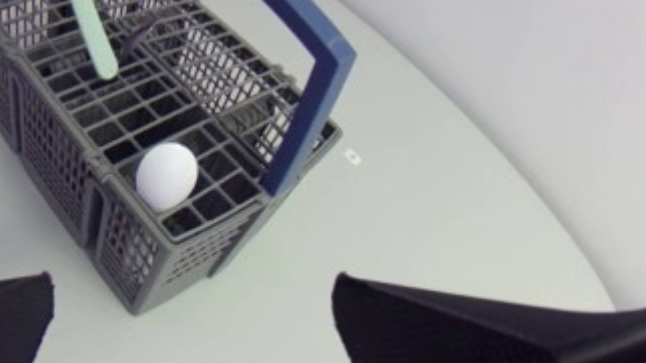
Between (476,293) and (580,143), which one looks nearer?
(476,293)

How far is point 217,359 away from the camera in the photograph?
292 mm

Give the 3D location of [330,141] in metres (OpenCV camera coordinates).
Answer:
(0.005, -0.025, 0.286)

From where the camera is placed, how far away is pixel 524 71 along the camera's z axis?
59.9 centimetres

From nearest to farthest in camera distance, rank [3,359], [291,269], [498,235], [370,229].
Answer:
[3,359], [291,269], [370,229], [498,235]

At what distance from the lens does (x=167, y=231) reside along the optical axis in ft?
0.662

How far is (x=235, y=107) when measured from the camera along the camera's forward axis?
261mm

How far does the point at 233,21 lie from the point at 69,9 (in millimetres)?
295

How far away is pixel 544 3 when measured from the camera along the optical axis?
535 mm

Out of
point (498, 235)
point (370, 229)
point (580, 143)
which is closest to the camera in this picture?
point (370, 229)

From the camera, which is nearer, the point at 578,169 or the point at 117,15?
the point at 117,15

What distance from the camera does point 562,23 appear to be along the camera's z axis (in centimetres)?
53.4

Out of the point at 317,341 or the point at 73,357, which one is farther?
the point at 317,341

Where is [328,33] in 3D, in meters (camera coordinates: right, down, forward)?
(0.004, -0.062, 0.185)

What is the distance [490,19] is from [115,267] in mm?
575

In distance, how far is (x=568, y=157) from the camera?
61.3cm

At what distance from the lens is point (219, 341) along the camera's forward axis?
0.984 feet

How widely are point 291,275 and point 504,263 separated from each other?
0.285m

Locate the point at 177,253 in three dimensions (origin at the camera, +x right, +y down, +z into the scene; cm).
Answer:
(-6.6, 3.4, 20.1)

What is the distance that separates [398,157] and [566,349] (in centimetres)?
47.7

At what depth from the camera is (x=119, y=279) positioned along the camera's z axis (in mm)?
261

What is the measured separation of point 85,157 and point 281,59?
359mm

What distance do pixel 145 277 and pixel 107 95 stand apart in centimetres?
10.6
